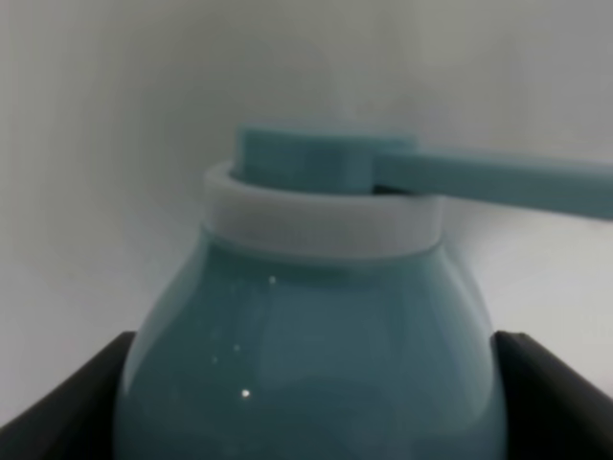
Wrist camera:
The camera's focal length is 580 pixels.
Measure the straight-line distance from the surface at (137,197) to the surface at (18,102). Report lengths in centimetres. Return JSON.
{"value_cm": 3.9}
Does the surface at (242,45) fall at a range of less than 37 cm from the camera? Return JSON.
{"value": true}
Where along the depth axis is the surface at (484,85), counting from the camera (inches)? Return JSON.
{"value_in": 6.1}
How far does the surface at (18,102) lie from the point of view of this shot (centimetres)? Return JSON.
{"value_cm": 15.8}
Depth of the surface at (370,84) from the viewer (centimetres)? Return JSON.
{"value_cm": 15.6}
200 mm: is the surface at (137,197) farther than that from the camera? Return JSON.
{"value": false}
